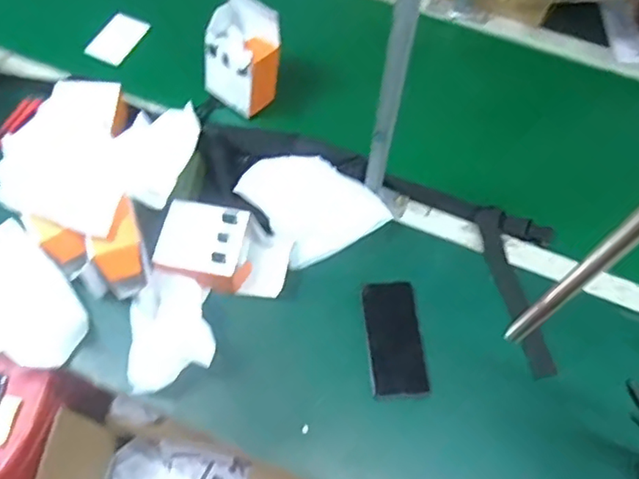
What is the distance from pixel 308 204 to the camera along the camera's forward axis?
84.0 centimetres

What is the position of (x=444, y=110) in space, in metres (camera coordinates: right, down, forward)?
(0.235, -0.242, 1.101)

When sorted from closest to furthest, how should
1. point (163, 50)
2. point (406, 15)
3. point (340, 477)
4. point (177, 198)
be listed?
point (406, 15) → point (340, 477) → point (177, 198) → point (163, 50)

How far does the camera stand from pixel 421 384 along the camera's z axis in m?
0.75

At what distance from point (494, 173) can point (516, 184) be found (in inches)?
1.84

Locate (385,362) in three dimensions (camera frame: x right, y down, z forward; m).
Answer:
(0.087, 0.164, 0.764)

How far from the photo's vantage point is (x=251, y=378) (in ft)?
2.40

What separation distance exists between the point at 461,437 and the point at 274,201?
0.41 meters

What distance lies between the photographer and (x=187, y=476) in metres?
1.27

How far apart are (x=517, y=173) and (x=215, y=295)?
0.65 metres

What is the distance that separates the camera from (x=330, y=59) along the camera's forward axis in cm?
120.9

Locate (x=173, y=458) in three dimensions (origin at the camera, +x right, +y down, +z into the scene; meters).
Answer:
(-0.331, 0.497, 1.278)

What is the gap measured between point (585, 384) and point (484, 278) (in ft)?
0.62

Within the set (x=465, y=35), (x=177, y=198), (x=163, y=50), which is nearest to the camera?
(x=177, y=198)

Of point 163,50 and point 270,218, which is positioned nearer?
point 270,218

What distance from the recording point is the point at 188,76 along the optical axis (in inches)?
54.15

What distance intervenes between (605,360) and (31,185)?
2.597 feet

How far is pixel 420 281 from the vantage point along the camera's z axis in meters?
0.81

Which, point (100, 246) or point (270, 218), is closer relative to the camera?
point (100, 246)

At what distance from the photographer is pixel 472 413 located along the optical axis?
29.12 inches

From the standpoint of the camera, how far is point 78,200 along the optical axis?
0.74 m

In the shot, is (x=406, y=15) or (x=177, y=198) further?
(x=177, y=198)

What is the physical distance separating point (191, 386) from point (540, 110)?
30.77 inches
